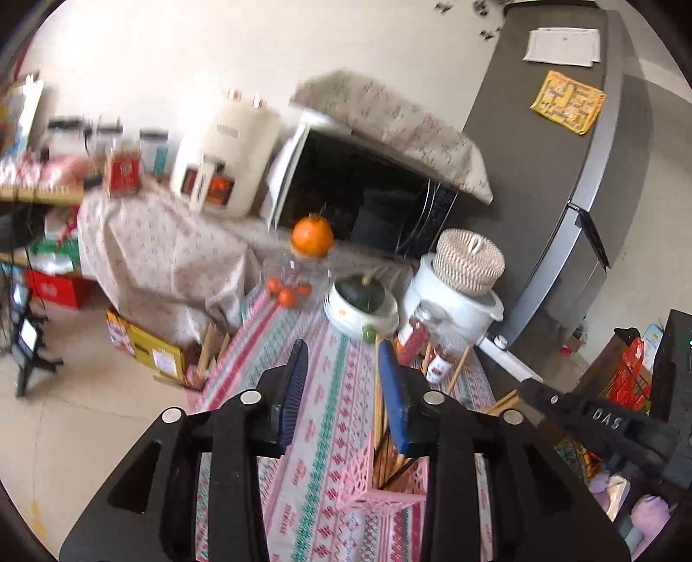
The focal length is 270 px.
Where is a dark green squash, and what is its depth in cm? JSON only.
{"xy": [361, 291], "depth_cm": 55.3}
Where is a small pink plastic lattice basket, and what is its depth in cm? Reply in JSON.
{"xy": [357, 494], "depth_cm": 21.5}
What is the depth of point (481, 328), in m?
0.538
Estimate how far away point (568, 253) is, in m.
0.520
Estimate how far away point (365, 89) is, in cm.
45.0
